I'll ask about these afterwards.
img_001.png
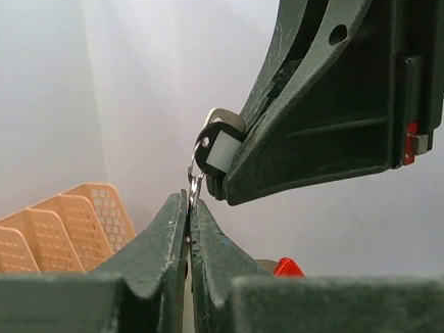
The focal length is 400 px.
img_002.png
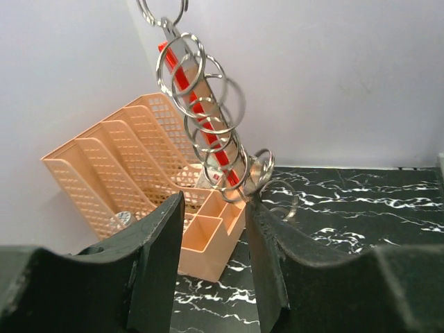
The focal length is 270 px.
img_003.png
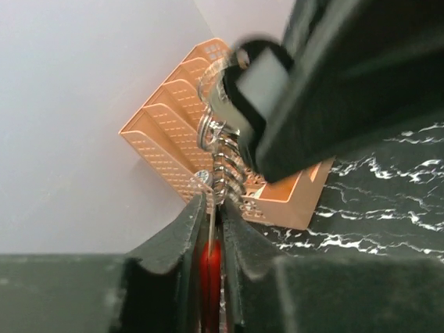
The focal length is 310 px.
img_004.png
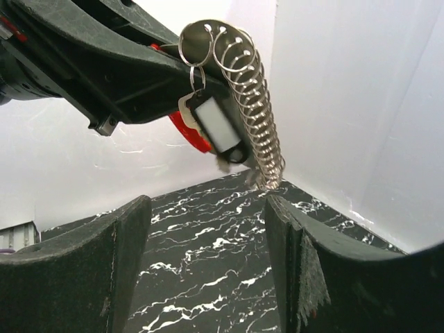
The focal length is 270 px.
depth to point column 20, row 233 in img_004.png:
25.1 inches
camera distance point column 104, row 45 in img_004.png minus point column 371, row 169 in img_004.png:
-21.0 inches
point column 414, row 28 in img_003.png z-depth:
3.4 inches
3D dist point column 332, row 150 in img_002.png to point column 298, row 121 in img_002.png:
4.7 inches
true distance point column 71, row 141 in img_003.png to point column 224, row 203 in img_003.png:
23.2 inches
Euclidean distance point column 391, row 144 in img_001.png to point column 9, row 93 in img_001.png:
29.3 inches
